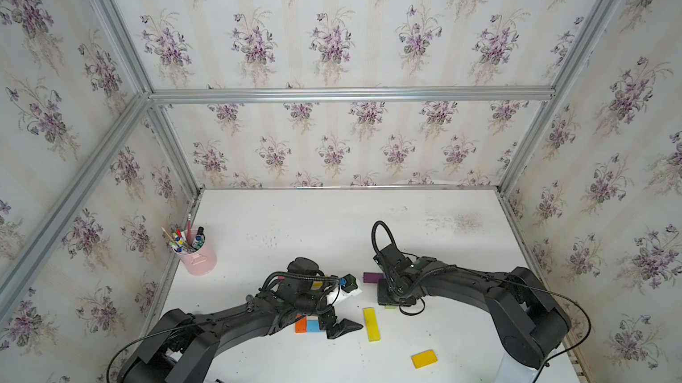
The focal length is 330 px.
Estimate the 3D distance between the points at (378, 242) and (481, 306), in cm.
29.2
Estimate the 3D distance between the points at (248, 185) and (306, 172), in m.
0.237
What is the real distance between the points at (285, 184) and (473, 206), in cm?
70.6
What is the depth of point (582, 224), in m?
0.912
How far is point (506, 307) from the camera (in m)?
0.484
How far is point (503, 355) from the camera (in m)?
0.566
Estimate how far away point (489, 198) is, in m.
1.233
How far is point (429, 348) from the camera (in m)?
0.874
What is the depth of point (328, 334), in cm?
76.9
